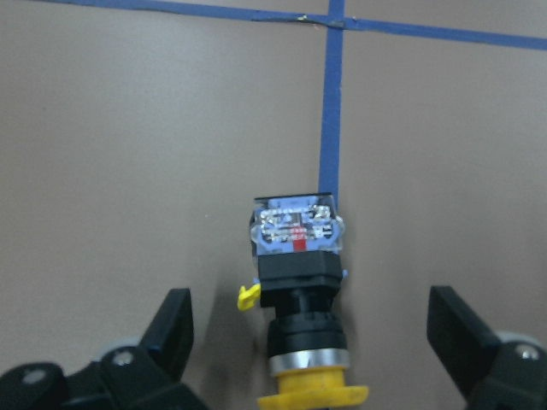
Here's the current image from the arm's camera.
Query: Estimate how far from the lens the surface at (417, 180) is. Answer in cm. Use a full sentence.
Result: The camera sees the surface at (417, 180) at a depth of 20.1 cm.
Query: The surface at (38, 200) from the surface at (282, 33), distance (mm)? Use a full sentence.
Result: The distance from the surface at (38, 200) to the surface at (282, 33) is 160 mm.
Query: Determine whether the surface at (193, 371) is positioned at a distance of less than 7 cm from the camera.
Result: no
